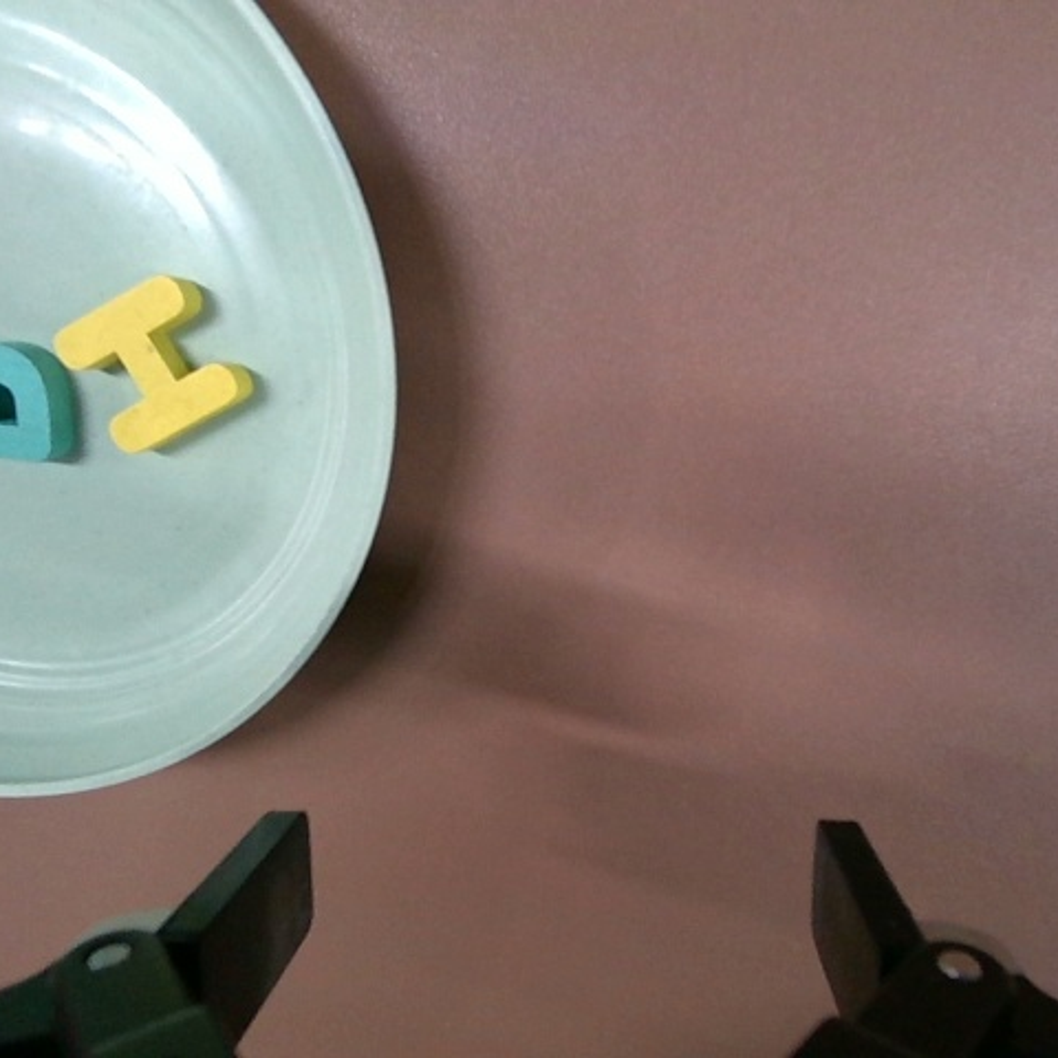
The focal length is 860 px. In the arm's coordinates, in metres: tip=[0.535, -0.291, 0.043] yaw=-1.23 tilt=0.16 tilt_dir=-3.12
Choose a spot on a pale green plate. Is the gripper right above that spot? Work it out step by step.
Pale green plate: at (109, 605)
Where the gripper would land: (586, 739)
Error right in the picture: about -0.114 m
Error up in the picture: about 0.037 m
Picture right, in the arm's axes = (cos(yaw), sin(yaw)) = (cos(-1.23), sin(-1.23)) = (0.334, -0.942)
Picture up, in the arm's axes = (-sin(yaw), cos(yaw)) = (0.942, 0.334)
Move = error right * picture right + error up * picture up = -0.114 * (0.334, -0.942) + 0.037 * (0.942, 0.334) = (-0.003, 0.120) m
New position = tip + move = (0.535, -0.291) + (-0.003, 0.120) = (0.532, -0.171) m
Length of the move = sqrt((-0.003)^2 + 0.120^2) = 0.120 m
Lined up (within 0.02 m)? 0.120 >= 0.02, so no
